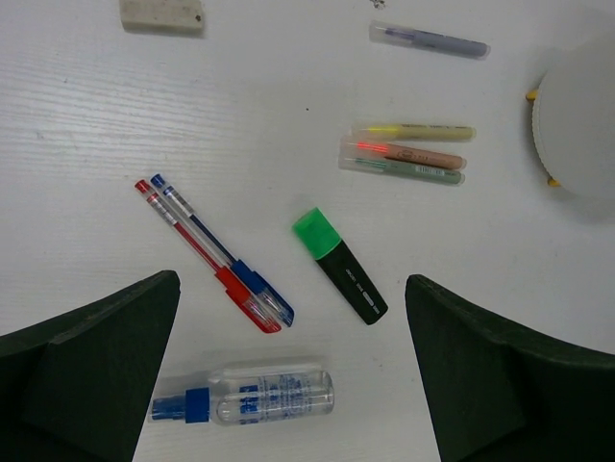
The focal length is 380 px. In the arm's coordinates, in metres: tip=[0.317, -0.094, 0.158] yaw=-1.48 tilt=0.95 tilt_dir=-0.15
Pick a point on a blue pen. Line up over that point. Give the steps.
Blue pen: pixel (251, 278)
Going straight down, the gripper lands at: (237, 264)
Error right in the image ≈ 0.010 m
Error up in the image ≈ -0.010 m
Image right, in the arm's axes = (cos(yaw), sin(yaw)) = (cos(-1.48), sin(-1.48)) = (0.091, -0.996)
Image up, in the arm's axes = (-sin(yaw), cos(yaw)) = (0.996, 0.091)
Move = error right × image right + error up × image up = 0.010 × (0.091, -0.996) + (-0.010) × (0.996, 0.091) = (-0.009, -0.011) m
Goal = tip + move = (0.317, -0.094) + (-0.009, -0.011) = (0.308, -0.105) m
Distance to move = √((-0.009)² + (-0.011)²) = 0.014 m
Lined up before moving (within 0.02 m)? 0.014 < 0.02, so yes
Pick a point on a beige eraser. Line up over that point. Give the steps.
Beige eraser: pixel (180, 16)
Going straight down, the gripper lands at: (237, 264)
Error right in the image ≈ -0.044 m
Error up in the image ≈ 0.174 m
Image right, in the arm's axes = (cos(yaw), sin(yaw)) = (cos(-1.48), sin(-1.48)) = (0.091, -0.996)
Image up, in the arm's axes = (-sin(yaw), cos(yaw)) = (0.996, 0.091)
Move = error right × image right + error up × image up = -0.044 × (0.091, -0.996) + 0.174 × (0.996, 0.091) = (0.169, 0.060) m
Goal = tip + move = (0.317, -0.094) + (0.169, 0.060) = (0.486, -0.034) m
Distance to move = √(0.169² + 0.060²) = 0.179 m
Lined up before moving (within 0.02 m)? 0.179 ≥ 0.02, so no
